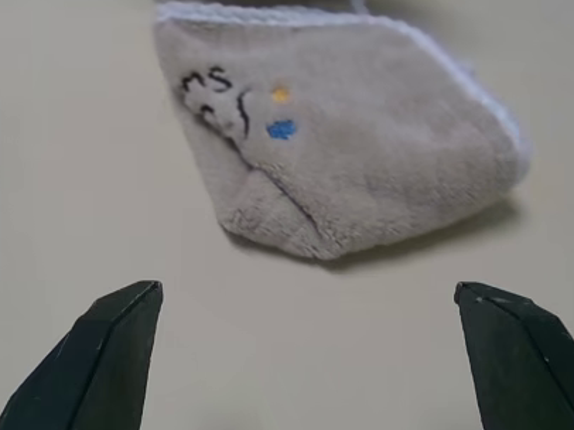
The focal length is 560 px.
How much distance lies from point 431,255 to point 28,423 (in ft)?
0.568

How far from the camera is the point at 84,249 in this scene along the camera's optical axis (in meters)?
0.197

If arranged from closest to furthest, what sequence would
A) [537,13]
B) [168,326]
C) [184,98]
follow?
[168,326] < [184,98] < [537,13]

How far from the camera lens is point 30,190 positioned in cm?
21.1

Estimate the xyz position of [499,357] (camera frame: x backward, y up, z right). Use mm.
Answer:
(-102, -26, 39)

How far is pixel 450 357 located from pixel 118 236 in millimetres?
125

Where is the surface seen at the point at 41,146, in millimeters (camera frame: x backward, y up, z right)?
(-228, 28, -102)

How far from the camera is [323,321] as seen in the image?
0.629ft

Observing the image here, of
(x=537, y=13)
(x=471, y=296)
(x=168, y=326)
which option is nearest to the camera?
(x=471, y=296)

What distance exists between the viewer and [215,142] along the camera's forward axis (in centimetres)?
24.1

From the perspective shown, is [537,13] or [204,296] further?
[537,13]

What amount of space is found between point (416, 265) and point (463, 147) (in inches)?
1.97

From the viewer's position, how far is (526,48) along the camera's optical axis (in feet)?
1.109

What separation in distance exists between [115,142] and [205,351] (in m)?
0.106

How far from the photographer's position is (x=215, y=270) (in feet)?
0.655

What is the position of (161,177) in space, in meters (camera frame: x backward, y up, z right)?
(-0.226, 0.015, -0.051)

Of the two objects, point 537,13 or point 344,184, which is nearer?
point 344,184

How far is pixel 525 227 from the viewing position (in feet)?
0.777

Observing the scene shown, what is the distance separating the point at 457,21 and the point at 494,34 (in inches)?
0.89

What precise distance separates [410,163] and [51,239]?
5.43 inches

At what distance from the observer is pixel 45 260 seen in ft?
0.626

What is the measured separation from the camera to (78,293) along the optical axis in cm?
18.5
